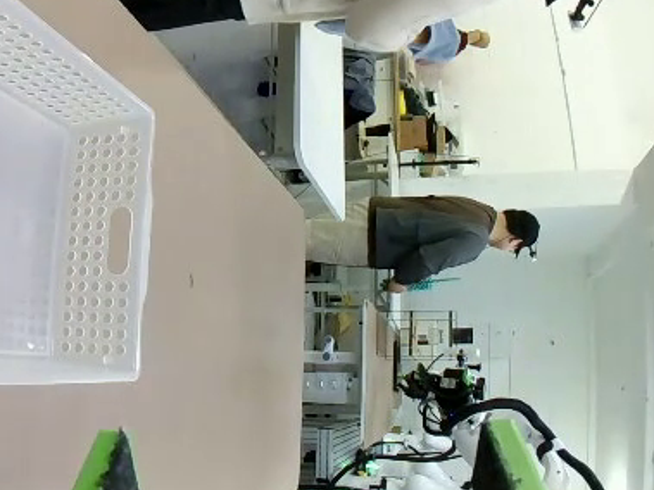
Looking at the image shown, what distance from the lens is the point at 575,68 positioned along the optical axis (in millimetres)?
3762

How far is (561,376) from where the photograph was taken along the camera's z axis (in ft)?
15.86

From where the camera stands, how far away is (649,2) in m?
3.45

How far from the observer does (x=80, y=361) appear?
463 mm

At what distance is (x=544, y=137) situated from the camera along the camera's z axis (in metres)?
3.94

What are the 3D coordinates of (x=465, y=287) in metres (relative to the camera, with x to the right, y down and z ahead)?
(1.090, 0.330, 4.847)

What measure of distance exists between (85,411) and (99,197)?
21.8 cm

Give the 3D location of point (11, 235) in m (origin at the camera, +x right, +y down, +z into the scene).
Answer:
(-0.243, -0.008, 0.441)

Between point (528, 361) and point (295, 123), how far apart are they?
13.581ft

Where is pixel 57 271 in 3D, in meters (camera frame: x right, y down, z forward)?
(-0.221, 0.022, 0.482)

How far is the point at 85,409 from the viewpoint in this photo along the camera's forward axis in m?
0.56

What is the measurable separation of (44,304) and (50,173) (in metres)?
0.11

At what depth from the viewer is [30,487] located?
45.4 centimetres

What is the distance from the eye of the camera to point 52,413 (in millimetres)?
508

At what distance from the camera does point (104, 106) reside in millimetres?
474

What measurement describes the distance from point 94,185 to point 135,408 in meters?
0.29
